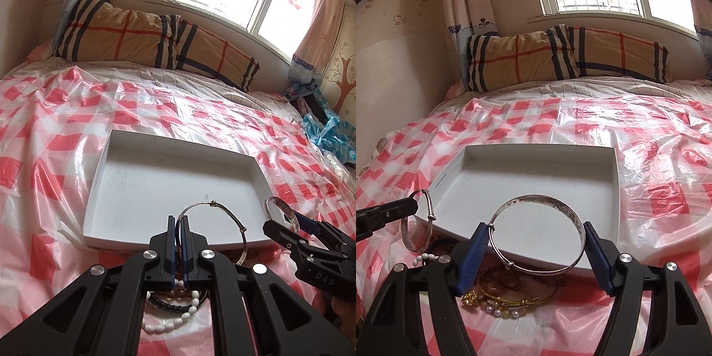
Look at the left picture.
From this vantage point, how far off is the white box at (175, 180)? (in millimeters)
273 millimeters.
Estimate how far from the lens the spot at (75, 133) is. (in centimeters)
27.7 centimeters.
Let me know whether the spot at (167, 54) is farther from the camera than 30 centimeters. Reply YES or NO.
YES.
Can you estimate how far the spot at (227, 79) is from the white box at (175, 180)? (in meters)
0.887 meters.
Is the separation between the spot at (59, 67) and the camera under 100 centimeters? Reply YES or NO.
YES.
